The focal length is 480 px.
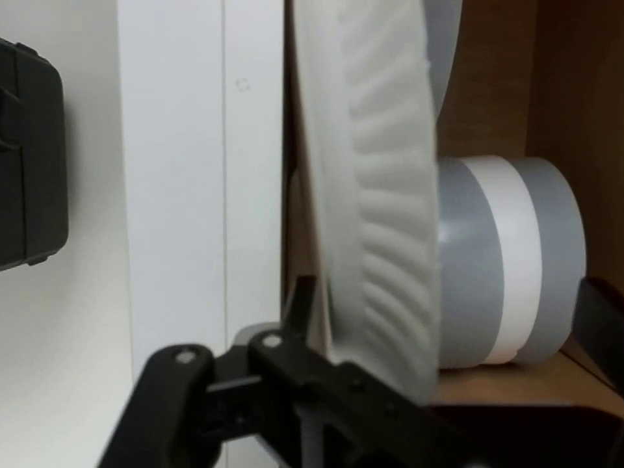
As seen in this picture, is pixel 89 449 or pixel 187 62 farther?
pixel 89 449

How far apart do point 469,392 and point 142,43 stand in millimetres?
315

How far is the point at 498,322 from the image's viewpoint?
0.318 metres

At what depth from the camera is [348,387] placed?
8.9 cm

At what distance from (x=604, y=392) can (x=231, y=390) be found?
353mm

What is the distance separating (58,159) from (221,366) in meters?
0.400

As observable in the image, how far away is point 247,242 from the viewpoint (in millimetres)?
165

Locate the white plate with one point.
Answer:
(378, 195)

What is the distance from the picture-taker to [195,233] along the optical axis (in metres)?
0.164

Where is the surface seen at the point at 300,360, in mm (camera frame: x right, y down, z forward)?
(-2, 28, 105)

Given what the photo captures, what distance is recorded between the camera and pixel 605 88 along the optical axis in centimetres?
36.4

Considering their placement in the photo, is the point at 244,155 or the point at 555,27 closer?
the point at 244,155

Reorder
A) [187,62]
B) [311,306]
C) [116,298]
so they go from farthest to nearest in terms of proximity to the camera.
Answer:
[116,298] → [187,62] → [311,306]

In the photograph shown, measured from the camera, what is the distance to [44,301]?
1.690 feet

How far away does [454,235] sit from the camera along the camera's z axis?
31.3 cm

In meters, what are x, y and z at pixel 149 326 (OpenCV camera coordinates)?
(-0.055, 0.032, 0.168)

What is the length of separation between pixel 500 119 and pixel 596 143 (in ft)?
0.428

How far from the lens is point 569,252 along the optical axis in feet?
1.022
